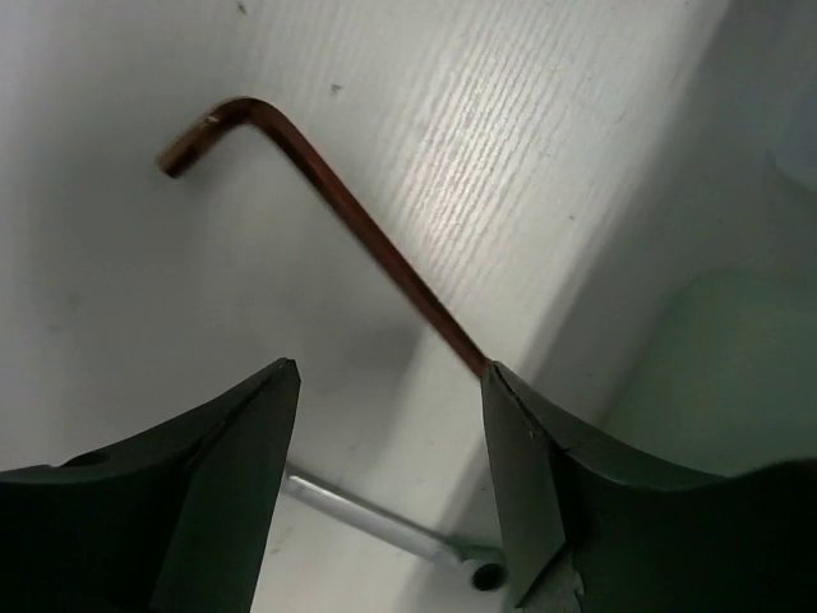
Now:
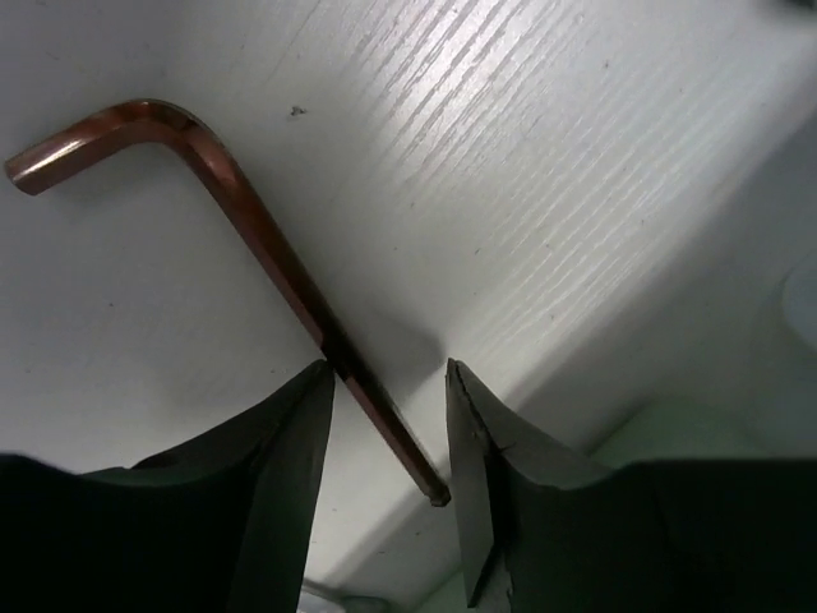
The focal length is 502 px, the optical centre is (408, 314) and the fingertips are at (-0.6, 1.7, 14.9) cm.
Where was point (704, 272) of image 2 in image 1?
[693, 152]
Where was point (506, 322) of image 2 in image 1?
[534, 229]
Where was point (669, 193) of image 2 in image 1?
[634, 94]
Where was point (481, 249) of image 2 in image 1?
[494, 169]
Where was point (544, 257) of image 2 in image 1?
[548, 166]
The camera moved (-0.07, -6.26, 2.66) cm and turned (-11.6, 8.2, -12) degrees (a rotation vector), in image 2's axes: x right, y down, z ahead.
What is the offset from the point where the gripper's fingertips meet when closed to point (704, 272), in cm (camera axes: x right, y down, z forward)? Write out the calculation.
Match in image 1: (693, 152)
Lens distortion: small
Without the rotation = (693, 152) rotated by (11.6, -8.2, 12) degrees = (659, 106)
Disparity in y = 106 - 272 = -166 px
Pixels from centre = 106 - 314 = -208 px
Depth = (focal length * move down - pixels from centre * move ahead) / disparity = (502 * (-6.26) - (-208) * 2.66) / (-166) = (-3142.52 - (-553.28)) / (-166) = -2589.24 / (-166) = 15.6 cm
Right of the camera = (x - centre x) * depth / focal length = (704 - 408) * 15.6 / 502 = 9.2 cm
Down from the camera = (y - centre y) * depth / focal length = (272 - 314) * 15.6 / 502 = -1.3 cm
From the fingertips = (right, down, depth) - fingertips = (9.2, -1.3, 15.6) - (-0.6, 1.7, 14.9) = (9.8, -3.0, 0.7) cm
Between the fingers? no
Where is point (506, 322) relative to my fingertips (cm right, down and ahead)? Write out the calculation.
Match in image 1: (534, 229)
Lens distortion: small
Without the rotation = (534, 229) rotated by (11.6, -8.2, 12) degrees = (490, 146)
Disparity in y = 146 - 322 = -176 px
Pixels from centre = 146 - 314 = -168 px
Depth = (focal length * move down - pixels from centre * move ahead) / disparity = (502 * (-6.26) - (-168) * 2.66) / (-176) = (-3142.52 - (-446.88)) / (-176) = -2695.64 / (-176) = 15.3 cm
Right of the camera = (x - centre x) * depth / focal length = (506 - 408) * 15.3 / 502 = 3.0 cm
Down from the camera = (y - centre y) * depth / focal length = (322 - 314) * 15.3 / 502 = 0.2 cm
From the fingertips = (right, down, depth) - fingertips = (3.0, 0.2, 15.3) - (-0.6, 1.7, 14.9) = (3.6, -1.5, 0.4) cm
Between the fingers? maybe
